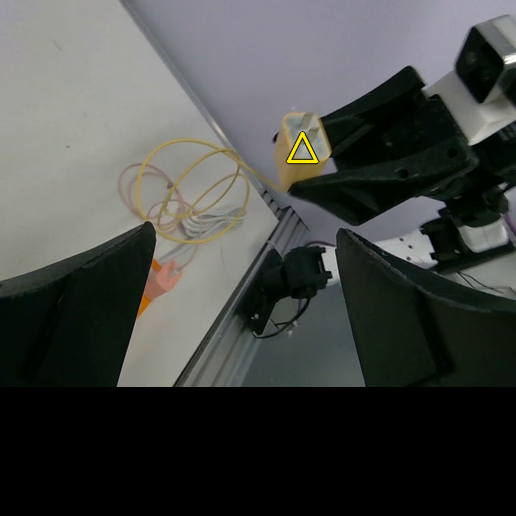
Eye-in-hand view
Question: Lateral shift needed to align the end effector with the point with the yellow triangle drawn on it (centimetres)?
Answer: 3.5 to the right

